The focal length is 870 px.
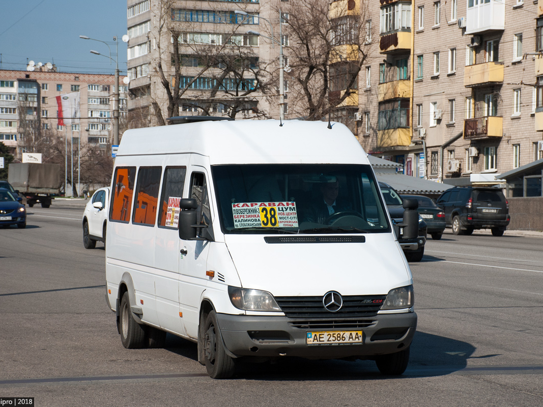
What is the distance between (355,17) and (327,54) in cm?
428

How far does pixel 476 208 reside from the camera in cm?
3419

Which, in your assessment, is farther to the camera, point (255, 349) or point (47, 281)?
point (47, 281)

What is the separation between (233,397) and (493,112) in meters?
48.9

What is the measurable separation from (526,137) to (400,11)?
1535 centimetres

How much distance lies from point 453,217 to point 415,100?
26.1m

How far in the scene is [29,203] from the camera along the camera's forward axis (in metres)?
63.8

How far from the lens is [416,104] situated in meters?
60.1

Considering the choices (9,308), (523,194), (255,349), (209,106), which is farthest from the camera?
(209,106)

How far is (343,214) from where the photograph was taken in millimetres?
7537

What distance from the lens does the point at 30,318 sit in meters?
10.9

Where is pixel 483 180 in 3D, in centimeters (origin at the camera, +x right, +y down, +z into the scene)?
(1263, -138, 5149)

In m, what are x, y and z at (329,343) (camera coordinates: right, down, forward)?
(0.44, 1.08, 6.65)

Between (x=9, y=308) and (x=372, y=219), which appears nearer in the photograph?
(x=372, y=219)

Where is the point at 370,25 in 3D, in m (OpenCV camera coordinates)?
(7.28, -13.08, 63.48)

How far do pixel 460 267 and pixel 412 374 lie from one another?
1149 cm

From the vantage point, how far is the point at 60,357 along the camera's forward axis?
8.19m

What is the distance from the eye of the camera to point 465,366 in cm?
779

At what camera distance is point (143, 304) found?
8.56 metres

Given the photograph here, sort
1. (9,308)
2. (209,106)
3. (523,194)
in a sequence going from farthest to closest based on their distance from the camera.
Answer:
(209,106)
(523,194)
(9,308)

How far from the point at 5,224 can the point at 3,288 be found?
19693 mm

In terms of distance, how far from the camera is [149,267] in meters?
8.48
